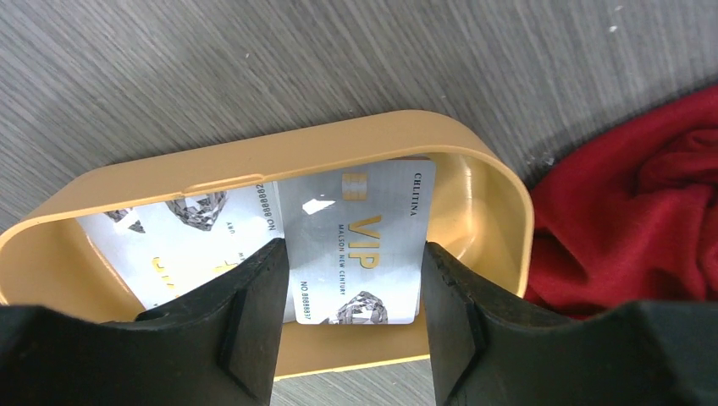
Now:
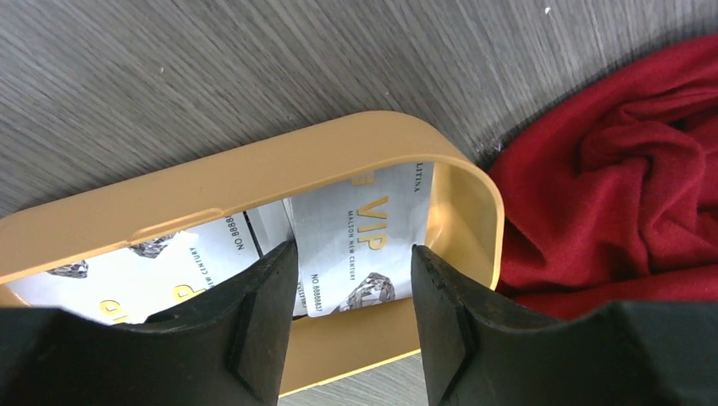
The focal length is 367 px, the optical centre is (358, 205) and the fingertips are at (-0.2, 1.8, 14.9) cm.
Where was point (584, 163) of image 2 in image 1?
[642, 186]
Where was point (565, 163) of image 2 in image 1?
[621, 185]
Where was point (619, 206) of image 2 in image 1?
[676, 231]
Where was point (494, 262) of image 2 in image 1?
[521, 269]
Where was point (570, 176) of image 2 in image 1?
[625, 197]
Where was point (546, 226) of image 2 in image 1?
[592, 242]
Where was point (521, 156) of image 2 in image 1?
[574, 172]
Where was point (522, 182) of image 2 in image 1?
[572, 198]
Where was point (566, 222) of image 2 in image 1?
[613, 240]
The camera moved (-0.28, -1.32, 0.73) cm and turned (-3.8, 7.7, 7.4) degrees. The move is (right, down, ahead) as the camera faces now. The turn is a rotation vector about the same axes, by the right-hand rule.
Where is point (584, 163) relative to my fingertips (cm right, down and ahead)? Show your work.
Match in image 1: (642, 186)
Lens distortion: small
Corrected for the turn = (642, 186) rotated by (3.8, -7.7, -7.4) degrees = (566, 134)
Disparity in y = 134 - 163 = -29 px
Pixels from centre = 134 - 205 = -71 px
Depth = (focal length * move down - pixels from centre * move ahead) / disparity = (367 * (-1.32) - (-71) * 0.73) / (-29) = (-484.44 - (-51.83)) / (-29) = -432.61 / (-29) = 14.9 cm
Right of the camera = (x - centre x) * depth / focal length = (584 - 358) * 14.9 / 367 = 9.2 cm
Down from the camera = (y - centre y) * depth / focal length = (163 - 205) * 14.9 / 367 = -1.7 cm
From the fingertips = (right, down, depth) - fingertips = (9.2, -1.7, 14.9) - (-0.2, 1.8, 14.9) = (9.4, -3.5, 0.0) cm
Would closing now pinch that exact spot? no
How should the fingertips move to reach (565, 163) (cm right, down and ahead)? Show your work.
Match in image 1: (621, 185)
Lens distortion: small
Corrected for the turn = (621, 185) rotated by (3.8, -7.7, -7.4) degrees = (549, 135)
Disparity in y = 135 - 163 = -28 px
Pixels from centre = 135 - 205 = -70 px
Depth = (focal length * move down - pixels from centre * move ahead) / disparity = (367 * (-1.32) - (-70) * 0.73) / (-28) = (-484.44 - (-51.1)) / (-28) = -433.34 / (-28) = 15.5 cm
Right of the camera = (x - centre x) * depth / focal length = (565 - 358) * 15.5 / 367 = 8.7 cm
Down from the camera = (y - centre y) * depth / focal length = (163 - 205) * 15.5 / 367 = -1.8 cm
From the fingertips = (right, down, depth) - fingertips = (8.7, -1.8, 15.5) - (-0.2, 1.8, 14.9) = (8.9, -3.6, 0.6) cm
Would closing now pinch that exact spot? no
